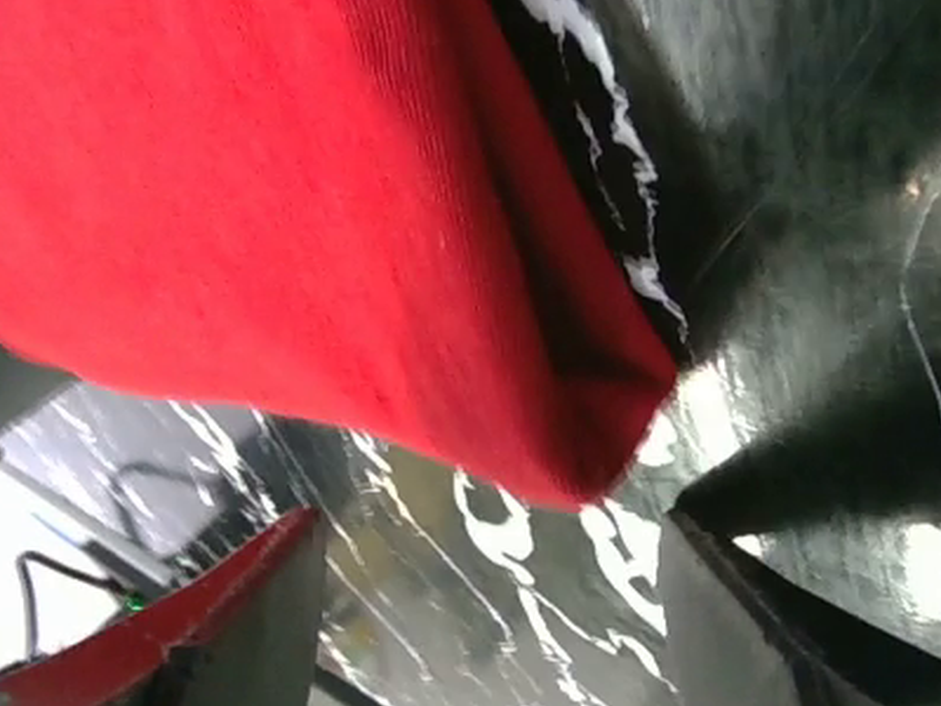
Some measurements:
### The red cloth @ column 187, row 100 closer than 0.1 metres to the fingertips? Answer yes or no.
yes

